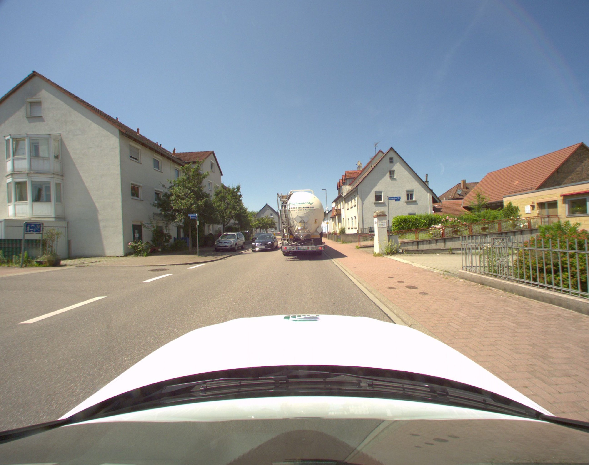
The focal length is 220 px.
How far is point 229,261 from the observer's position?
1257 centimetres

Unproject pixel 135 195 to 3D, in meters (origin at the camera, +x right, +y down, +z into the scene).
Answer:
(-11.90, -2.57, 16.05)

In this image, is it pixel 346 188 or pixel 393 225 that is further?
pixel 346 188

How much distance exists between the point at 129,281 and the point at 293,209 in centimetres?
744

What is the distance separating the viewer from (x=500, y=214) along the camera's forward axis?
18.8 meters

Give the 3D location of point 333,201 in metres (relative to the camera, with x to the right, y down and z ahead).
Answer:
(7.37, -6.14, 46.91)

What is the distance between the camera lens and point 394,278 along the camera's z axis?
6.61m

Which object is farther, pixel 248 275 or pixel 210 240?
pixel 210 240

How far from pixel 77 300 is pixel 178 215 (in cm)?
1008

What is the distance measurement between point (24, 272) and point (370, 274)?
13.2 meters

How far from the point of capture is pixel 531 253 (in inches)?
170

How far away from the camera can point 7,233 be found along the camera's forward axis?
38.0ft

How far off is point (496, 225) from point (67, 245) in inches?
1240

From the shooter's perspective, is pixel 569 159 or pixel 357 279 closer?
pixel 357 279

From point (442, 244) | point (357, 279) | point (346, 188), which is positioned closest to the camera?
point (357, 279)

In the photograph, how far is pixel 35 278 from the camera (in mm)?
7706

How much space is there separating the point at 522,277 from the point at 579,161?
32281 millimetres

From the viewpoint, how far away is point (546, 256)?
4269 millimetres

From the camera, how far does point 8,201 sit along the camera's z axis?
576 inches

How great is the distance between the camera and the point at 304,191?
513 inches

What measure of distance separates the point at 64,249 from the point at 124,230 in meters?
3.83

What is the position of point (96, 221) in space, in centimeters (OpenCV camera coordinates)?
(-1331, -61, 1453)

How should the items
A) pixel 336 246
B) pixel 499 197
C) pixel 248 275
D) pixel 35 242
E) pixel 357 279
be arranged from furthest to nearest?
pixel 499 197
pixel 336 246
pixel 35 242
pixel 248 275
pixel 357 279
